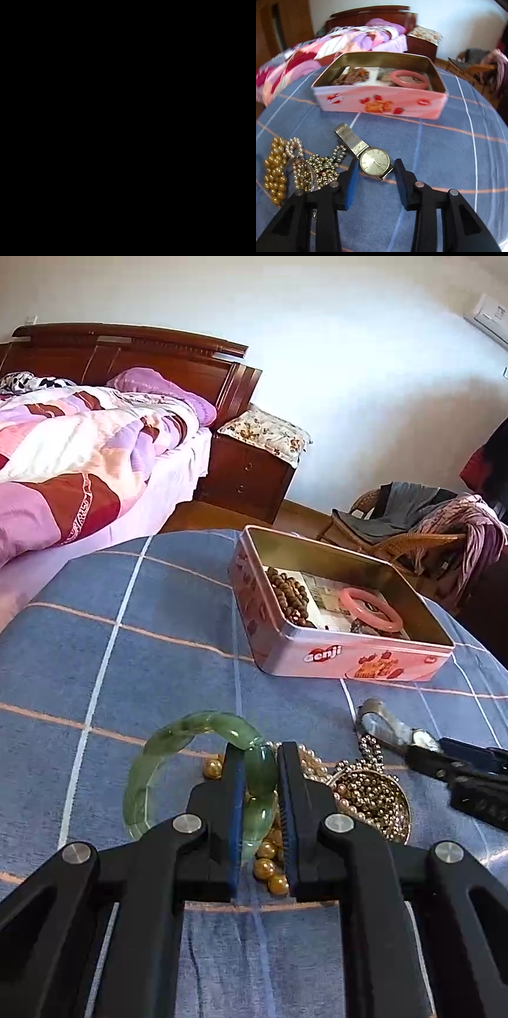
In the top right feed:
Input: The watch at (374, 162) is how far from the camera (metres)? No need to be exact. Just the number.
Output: 0.11
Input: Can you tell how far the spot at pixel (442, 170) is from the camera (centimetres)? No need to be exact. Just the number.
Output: 12
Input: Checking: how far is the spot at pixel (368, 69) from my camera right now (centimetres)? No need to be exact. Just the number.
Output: 25
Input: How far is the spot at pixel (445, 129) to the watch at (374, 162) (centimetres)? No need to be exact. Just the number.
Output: 11
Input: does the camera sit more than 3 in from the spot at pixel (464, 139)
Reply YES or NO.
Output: YES
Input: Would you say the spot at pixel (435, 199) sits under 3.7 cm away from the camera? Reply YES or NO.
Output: NO
